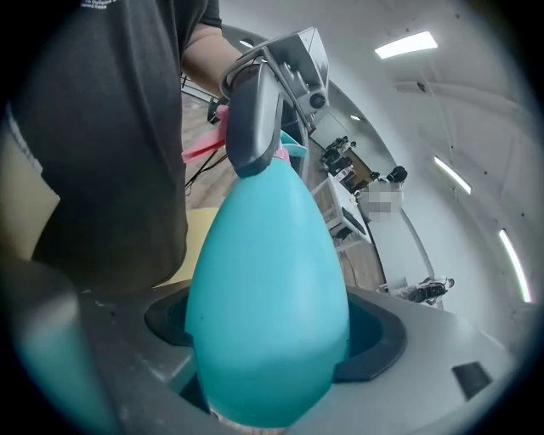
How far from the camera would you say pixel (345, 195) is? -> The camera is 5.2 ft from pixel (345, 195).
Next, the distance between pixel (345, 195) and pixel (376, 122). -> approx 10.2 ft
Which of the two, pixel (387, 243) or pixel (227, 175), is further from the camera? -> Pixel (387, 243), I'd say.
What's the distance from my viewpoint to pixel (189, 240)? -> About 1.3 ft from the camera.
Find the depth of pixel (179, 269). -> Around 1.1 ft.
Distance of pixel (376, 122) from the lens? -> Pixel (376, 122) sits about 8.0 ft away.
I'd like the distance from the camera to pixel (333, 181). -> Roughly 5.4 ft.
